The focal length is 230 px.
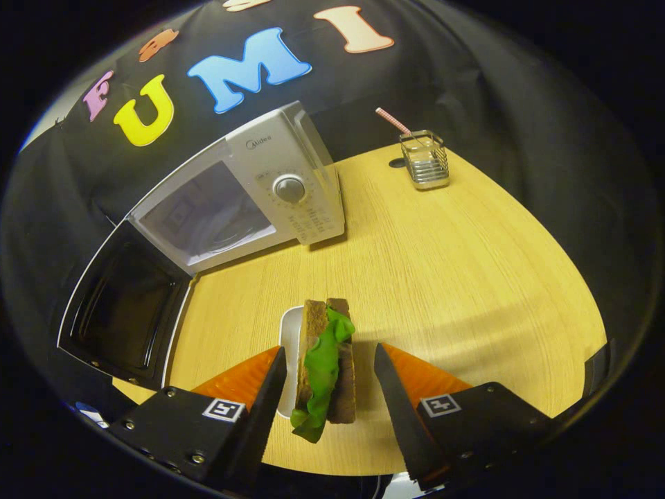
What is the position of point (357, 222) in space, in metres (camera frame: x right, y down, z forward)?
(0.048, -0.060, 0.428)

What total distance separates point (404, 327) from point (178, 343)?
44.6 centimetres

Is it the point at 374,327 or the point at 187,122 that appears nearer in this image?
the point at 374,327

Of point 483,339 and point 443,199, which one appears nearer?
point 483,339

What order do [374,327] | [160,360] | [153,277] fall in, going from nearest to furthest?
1. [374,327]
2. [160,360]
3. [153,277]

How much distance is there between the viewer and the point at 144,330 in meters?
0.417

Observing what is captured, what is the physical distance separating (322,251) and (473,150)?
27.58 inches

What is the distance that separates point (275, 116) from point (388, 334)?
0.336m

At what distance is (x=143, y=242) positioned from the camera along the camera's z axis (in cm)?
42.2

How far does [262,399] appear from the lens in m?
0.076

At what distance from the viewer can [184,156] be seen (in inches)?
25.23

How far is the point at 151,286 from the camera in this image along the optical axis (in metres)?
0.506

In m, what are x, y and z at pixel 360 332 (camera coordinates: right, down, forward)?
(0.036, 0.120, 0.269)

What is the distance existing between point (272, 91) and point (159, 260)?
0.660m

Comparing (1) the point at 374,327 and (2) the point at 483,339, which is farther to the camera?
(1) the point at 374,327

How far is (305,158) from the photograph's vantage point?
27.6 cm

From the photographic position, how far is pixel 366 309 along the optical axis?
290mm

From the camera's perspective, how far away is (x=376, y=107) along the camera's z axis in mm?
566

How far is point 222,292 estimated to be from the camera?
1.391ft

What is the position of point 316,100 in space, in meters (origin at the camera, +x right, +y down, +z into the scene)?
(-0.047, -0.525, 0.548)

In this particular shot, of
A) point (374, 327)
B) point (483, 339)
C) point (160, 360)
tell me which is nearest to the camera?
point (483, 339)

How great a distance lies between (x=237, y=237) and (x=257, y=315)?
0.196 metres

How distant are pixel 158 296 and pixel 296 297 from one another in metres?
0.474
